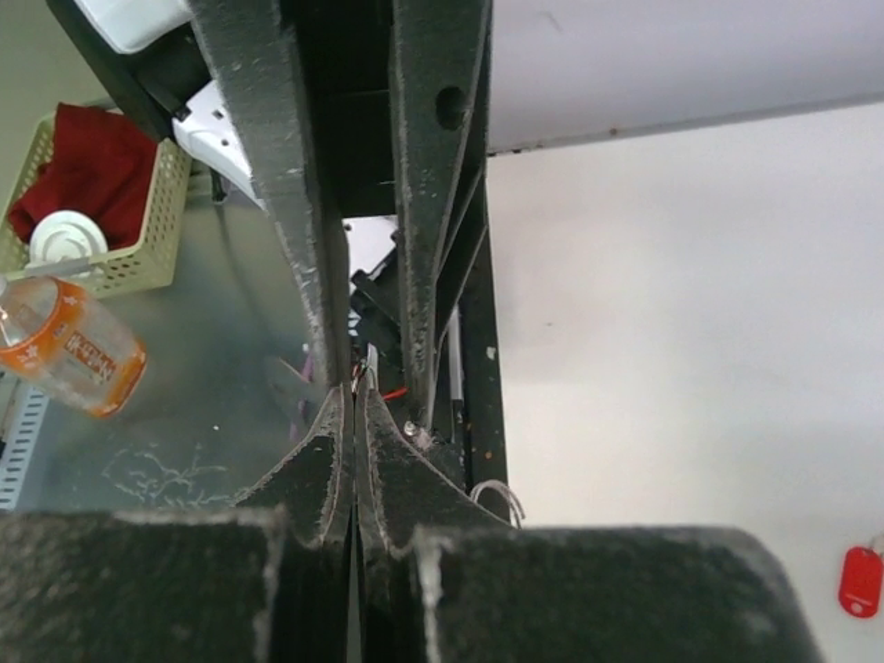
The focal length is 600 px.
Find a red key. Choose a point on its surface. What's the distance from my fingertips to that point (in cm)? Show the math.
Where the fingertips would meet: pixel (354, 399), depth ~ 14.9 cm
Red key: pixel (862, 576), depth ~ 41.5 cm
Forward = object depth - fingertip depth = 41.5 - 14.9 = 26.6 cm
Right of the fingertips ~ 35.5 cm
Down from the fingertips ~ 15.6 cm
Distance = sqrt(forward**2 + right**2 + down**2) = sqrt(26.6**2 + 35.5**2 + 15.6**2) = 47.0 cm
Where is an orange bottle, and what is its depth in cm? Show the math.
Position in the image: (57, 339)
Edge pixels: (23, 375), (77, 286)
Apparent size = sqrt((77 - 23)**2 + (375 - 286)**2) = 104 px
Physical size ~ 9.4 cm
Depth = focal length * physical size / apparent size = 600 * 9.4 / 104 = 54.2 cm
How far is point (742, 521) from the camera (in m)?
0.453
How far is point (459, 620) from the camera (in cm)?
3.0
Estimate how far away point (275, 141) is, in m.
0.141
